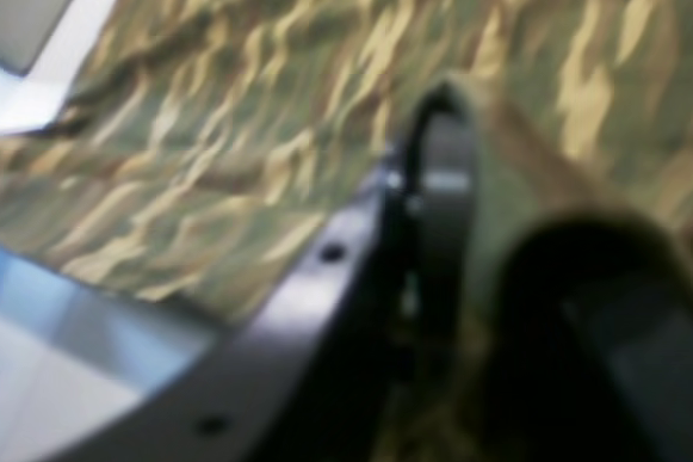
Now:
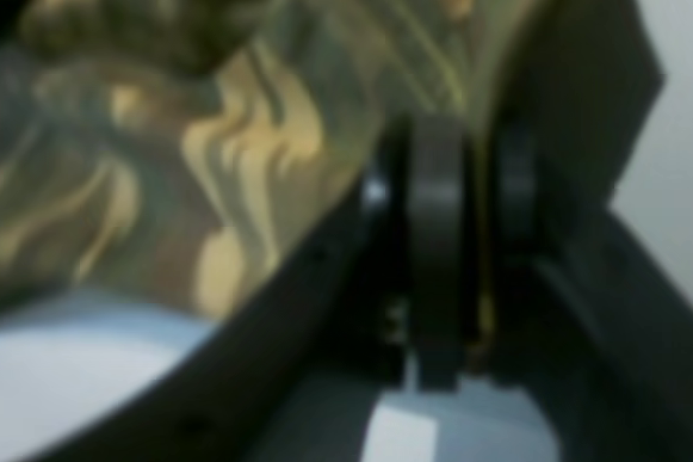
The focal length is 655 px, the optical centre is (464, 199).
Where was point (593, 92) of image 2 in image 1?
out of view
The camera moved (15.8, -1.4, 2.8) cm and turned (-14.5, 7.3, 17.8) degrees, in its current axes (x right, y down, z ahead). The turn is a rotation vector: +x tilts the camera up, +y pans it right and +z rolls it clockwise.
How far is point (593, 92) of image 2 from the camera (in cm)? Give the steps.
Same point in image 1: out of view, so can't triangulate
Estimated depth ~ 13.0 cm
